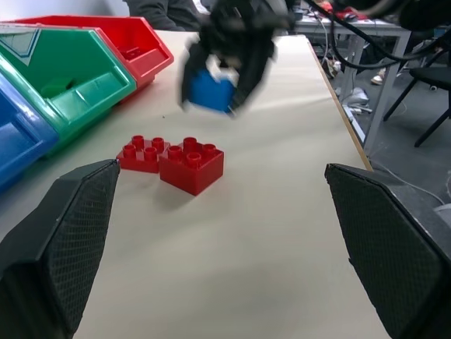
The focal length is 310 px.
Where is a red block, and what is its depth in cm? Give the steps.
Position in the image: (190, 165)
Edges: (165, 152), (218, 177)
Size in pixels = sqrt((218 - 165)**2 + (177 - 152)**2) = 59 px
Real size ~ 4.1 cm
Distance = focal length * real size / size in pixels = 310 * 4.1 / 59 = 21.5 cm
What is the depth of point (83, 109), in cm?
24.1
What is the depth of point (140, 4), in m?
1.142
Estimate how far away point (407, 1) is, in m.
0.275
